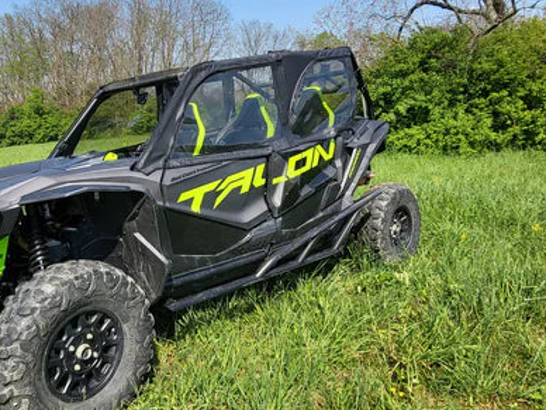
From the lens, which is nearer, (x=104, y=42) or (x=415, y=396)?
(x=415, y=396)

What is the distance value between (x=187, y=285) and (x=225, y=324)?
50 cm

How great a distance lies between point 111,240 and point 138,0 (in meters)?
36.6

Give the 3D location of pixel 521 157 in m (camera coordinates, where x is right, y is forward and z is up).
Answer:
(4.77, 9.97, 1.05)

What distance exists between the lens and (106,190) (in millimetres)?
2268

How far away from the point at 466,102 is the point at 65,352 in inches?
449

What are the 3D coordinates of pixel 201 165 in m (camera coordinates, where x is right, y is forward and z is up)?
(-0.45, 2.65, 0.25)

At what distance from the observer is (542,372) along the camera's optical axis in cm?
266

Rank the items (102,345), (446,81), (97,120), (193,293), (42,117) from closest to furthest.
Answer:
(102,345) → (193,293) → (97,120) → (446,81) → (42,117)

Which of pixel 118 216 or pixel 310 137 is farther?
pixel 310 137

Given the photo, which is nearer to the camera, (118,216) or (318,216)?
(118,216)

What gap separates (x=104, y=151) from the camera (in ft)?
10.3

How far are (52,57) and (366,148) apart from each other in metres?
40.5

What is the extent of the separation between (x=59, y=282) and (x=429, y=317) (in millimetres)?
2217

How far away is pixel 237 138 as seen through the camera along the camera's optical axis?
2.89 meters

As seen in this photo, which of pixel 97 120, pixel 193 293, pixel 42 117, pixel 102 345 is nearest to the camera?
pixel 102 345

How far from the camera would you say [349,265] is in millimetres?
4043

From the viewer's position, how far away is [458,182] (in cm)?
700

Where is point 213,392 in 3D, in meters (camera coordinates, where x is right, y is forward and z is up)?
(-0.33, 2.33, -0.93)

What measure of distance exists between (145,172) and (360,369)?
1572 mm

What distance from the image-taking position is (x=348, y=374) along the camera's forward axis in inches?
103

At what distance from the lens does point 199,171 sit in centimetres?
263

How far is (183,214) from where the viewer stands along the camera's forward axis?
8.48 ft
